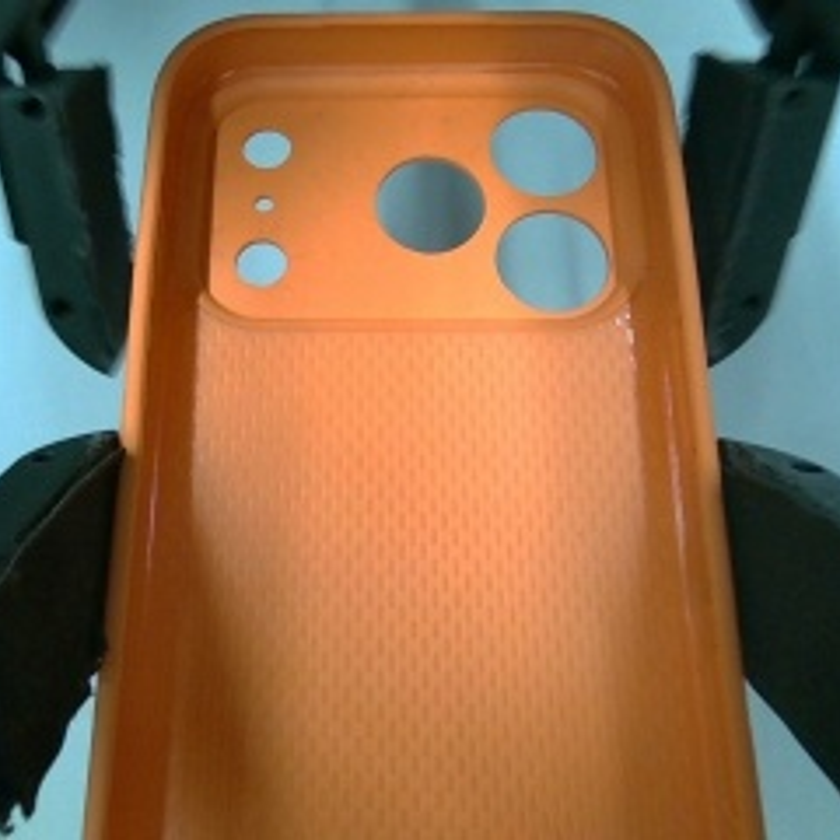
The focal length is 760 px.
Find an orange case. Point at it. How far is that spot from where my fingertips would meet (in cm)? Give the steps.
Where the fingertips would meet: pixel (395, 464), depth ≈ 11.2 cm
Orange case: pixel (425, 642), depth ≈ 8.6 cm
Forward = object depth - fingertip depth = 8.6 - 11.2 = -2.6 cm
Right of the fingertips ≈ 0.1 cm
Down from the fingertips ≈ 1.9 cm
Straight-line distance = √(forward² + right² + down²) = √((-2.6)² + 0.1² + 1.9²) = 3.2 cm
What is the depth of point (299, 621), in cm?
8.7
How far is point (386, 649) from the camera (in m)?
0.09
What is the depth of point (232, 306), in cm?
9.8
